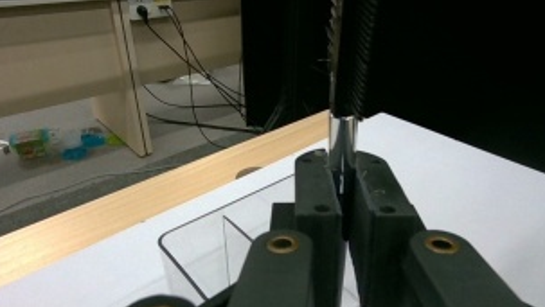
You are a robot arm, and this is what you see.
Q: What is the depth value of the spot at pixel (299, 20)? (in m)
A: 1.368m
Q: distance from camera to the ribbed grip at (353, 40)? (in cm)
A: 8.2cm
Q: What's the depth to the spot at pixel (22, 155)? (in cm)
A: 177.1cm
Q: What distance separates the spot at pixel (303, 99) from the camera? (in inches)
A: 60.4in
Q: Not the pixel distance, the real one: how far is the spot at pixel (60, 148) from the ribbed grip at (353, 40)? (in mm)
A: 1981mm
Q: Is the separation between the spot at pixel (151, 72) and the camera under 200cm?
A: yes
